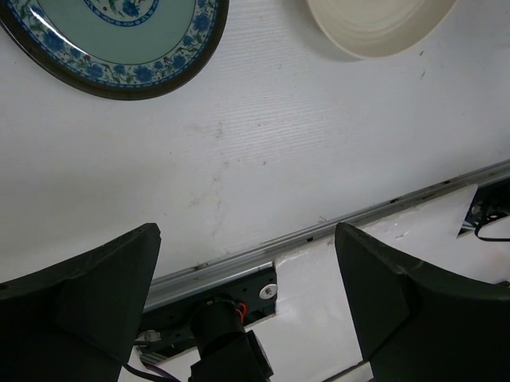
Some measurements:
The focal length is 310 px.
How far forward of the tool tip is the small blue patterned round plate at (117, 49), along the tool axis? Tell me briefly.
Around 0.145 m to go.
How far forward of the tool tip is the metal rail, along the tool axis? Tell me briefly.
Around 0.069 m to go.
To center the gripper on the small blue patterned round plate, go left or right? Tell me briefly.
From what I can see, left.
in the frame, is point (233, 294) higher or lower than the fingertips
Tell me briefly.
Point (233, 294) is lower in the frame.
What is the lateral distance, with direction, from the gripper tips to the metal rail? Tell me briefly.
Around 0.099 m left.
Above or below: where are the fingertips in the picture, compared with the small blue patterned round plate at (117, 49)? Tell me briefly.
The fingertips appear below the small blue patterned round plate at (117, 49) in the picture.
